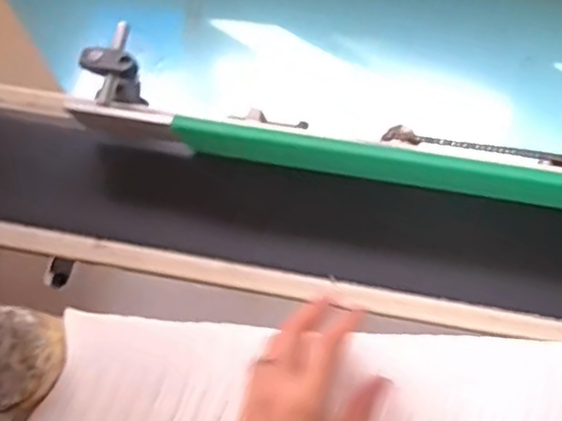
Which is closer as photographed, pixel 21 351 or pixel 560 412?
pixel 560 412

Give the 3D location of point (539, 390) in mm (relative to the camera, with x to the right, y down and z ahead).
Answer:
(192, 134, 422)

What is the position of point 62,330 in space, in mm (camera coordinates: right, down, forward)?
(-171, 97, 511)

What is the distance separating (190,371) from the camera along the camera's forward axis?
0.48 m

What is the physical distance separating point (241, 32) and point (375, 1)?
0.42 meters

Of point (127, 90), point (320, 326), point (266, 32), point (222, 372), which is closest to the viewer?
point (320, 326)

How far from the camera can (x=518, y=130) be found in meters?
1.86

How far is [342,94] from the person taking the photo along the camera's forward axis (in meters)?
1.92

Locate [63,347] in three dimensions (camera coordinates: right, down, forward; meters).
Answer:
(-0.170, 0.110, 0.506)

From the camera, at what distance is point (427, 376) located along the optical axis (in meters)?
0.45

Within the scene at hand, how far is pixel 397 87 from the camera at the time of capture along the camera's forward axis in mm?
1947

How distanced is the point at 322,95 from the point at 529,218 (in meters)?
1.42

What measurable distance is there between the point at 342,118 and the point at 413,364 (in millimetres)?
1587

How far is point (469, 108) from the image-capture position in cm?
190.9

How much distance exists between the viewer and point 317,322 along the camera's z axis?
41.6 cm

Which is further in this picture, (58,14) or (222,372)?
(58,14)

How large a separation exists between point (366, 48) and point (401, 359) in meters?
1.61

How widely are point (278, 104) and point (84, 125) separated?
1.32 meters

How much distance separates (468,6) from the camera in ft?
5.92

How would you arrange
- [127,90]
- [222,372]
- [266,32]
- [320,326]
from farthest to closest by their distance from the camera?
[266,32] > [127,90] > [222,372] > [320,326]

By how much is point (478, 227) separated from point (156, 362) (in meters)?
0.31

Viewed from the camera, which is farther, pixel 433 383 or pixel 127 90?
pixel 127 90

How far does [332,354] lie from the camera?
395mm
